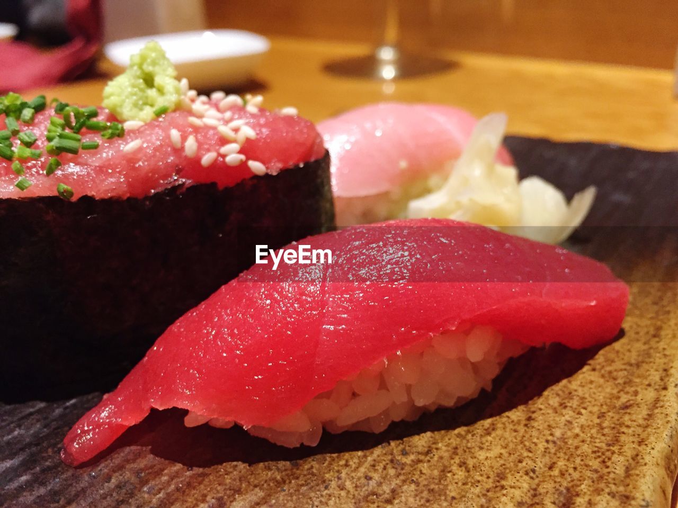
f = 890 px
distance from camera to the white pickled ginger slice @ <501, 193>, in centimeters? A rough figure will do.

15 centimetres

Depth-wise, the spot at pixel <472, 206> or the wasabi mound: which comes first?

The wasabi mound

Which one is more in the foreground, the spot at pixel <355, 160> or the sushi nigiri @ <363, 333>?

The sushi nigiri @ <363, 333>

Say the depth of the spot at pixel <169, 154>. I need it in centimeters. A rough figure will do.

12 centimetres

